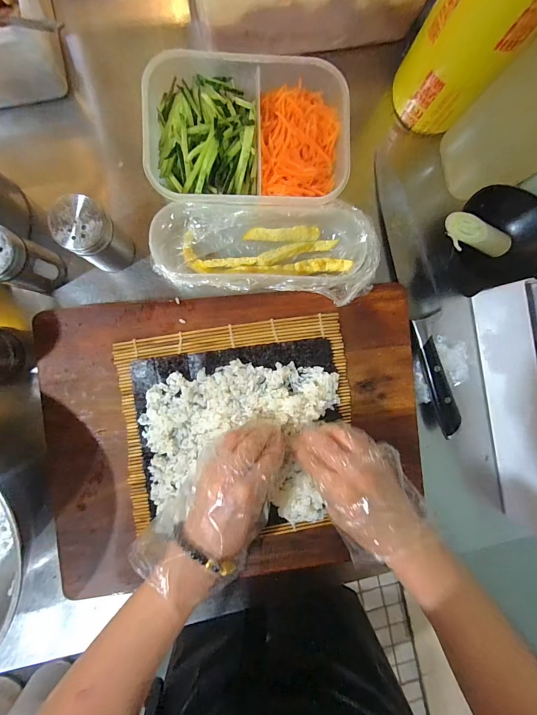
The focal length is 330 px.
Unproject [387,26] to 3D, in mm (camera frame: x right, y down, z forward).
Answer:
(124, -346, 346)

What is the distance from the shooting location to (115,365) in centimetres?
33.9

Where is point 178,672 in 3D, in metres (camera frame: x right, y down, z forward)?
(-0.126, 0.445, 0.465)

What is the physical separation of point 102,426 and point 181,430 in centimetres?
8.2

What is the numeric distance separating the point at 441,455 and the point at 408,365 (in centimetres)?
42.3

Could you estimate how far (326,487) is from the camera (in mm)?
287

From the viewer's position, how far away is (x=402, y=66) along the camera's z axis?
0.359 meters

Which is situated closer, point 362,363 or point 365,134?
point 362,363

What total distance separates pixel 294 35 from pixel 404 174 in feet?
0.627

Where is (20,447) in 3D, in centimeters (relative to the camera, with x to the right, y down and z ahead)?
(-31.7, 11.4, 42.2)

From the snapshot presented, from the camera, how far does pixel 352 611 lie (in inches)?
21.74

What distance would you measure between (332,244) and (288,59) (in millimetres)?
187

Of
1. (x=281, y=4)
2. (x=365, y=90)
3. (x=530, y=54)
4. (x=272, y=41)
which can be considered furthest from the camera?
(x=365, y=90)

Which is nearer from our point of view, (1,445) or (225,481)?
(225,481)

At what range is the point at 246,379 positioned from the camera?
34.2cm

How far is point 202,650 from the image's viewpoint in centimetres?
47.7

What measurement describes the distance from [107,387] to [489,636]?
0.400 m

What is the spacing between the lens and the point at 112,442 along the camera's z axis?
13.47 inches

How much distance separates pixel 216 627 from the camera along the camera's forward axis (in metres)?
0.508

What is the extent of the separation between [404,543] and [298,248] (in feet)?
0.984

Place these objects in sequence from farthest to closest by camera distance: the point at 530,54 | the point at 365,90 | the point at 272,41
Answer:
the point at 365,90 > the point at 272,41 > the point at 530,54

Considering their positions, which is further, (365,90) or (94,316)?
(365,90)

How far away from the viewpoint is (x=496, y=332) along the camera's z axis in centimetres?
37.1
